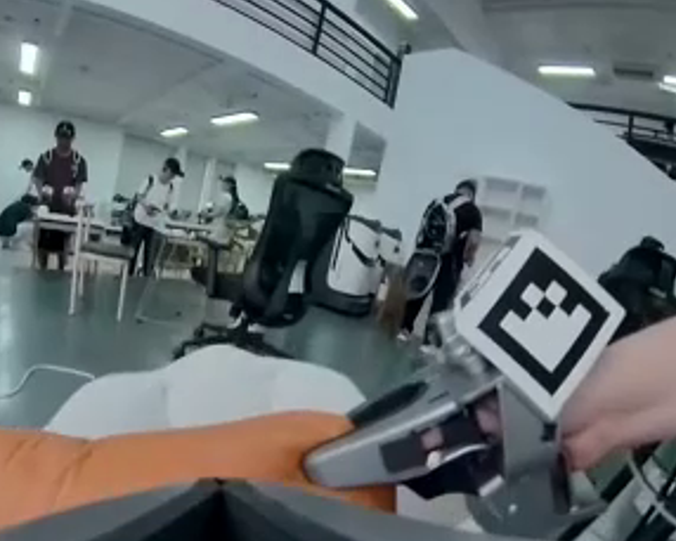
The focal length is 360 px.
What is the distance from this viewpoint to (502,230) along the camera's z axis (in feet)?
12.993

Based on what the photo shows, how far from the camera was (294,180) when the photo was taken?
1.478 m

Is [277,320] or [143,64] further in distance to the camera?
[143,64]

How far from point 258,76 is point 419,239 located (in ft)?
7.782

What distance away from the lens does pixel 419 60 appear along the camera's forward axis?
486.2 centimetres

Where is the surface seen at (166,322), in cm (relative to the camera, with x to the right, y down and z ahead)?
(-107.0, 32.4, 205.4)

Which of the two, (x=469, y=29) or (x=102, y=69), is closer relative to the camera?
(x=102, y=69)

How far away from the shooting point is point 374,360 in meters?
2.735

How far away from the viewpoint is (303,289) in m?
1.658

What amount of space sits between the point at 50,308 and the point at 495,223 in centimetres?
421.0

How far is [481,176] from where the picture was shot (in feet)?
13.640

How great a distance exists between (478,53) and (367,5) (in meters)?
2.320

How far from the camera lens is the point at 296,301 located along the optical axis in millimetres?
1632

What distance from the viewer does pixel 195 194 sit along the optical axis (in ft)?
19.577

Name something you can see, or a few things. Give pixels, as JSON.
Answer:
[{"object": "pillow", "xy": [86, 468]}]

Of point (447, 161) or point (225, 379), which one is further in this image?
point (447, 161)

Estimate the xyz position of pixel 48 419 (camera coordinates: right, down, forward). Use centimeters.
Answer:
(-91.6, 48.7, 83.8)

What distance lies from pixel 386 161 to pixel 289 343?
340.8 centimetres
